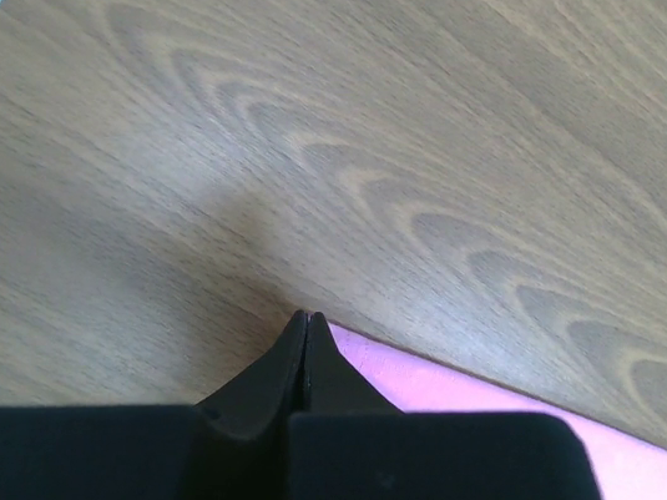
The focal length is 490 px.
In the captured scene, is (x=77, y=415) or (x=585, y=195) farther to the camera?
(x=585, y=195)

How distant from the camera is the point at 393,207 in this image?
171 mm

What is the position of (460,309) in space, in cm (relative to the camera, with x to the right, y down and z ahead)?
(4.6, 2.2, 17.9)

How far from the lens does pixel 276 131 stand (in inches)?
6.34

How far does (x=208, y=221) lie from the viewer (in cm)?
15.8

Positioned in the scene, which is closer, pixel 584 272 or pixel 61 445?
pixel 61 445

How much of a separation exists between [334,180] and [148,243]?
6.4 centimetres

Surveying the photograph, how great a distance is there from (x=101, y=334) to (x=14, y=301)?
1.08 inches

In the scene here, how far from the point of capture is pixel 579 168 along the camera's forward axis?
0.186 m

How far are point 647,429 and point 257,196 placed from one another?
0.185m

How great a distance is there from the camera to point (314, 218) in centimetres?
16.5

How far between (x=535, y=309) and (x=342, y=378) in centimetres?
12.0

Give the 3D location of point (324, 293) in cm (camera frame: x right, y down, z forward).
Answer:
(-0.3, 1.5, 16.7)

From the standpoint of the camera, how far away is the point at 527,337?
0.185 metres

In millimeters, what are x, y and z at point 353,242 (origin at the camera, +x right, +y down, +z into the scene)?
(7, -3, 169)

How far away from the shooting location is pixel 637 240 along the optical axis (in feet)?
0.635

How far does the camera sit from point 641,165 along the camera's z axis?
0.192m

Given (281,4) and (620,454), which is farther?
(620,454)

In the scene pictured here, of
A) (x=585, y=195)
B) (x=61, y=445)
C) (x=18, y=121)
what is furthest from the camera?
(x=585, y=195)

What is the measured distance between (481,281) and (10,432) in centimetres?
16.6

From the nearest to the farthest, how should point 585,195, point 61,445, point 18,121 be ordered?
point 61,445
point 18,121
point 585,195

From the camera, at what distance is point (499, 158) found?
179mm
